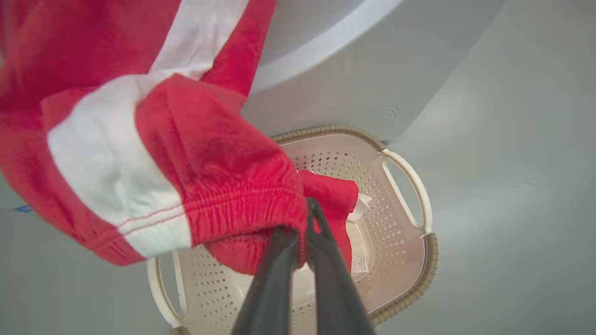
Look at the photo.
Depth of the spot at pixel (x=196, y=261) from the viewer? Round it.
approximately 25 centimeters
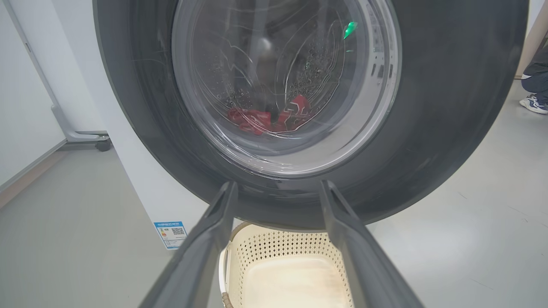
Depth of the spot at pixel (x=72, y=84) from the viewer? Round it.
approximately 80 centimeters
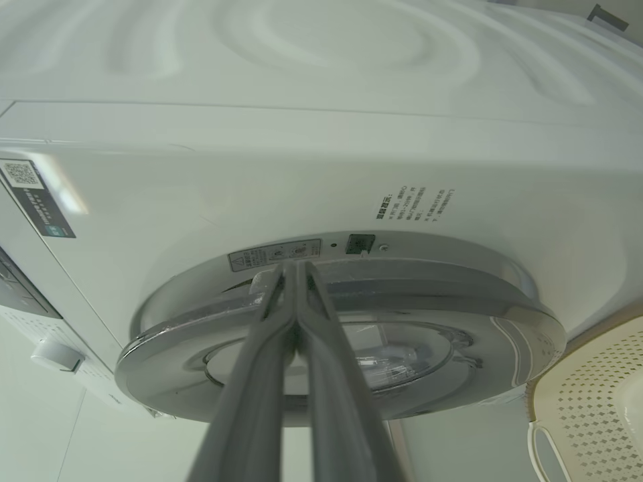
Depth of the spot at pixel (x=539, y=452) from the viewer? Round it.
approximately 49 centimeters
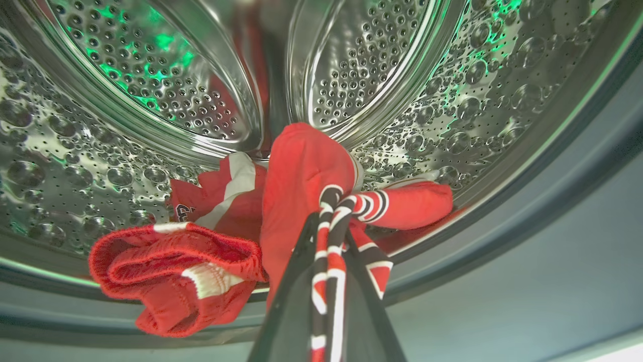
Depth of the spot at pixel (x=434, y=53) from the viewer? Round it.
approximately 25 centimeters
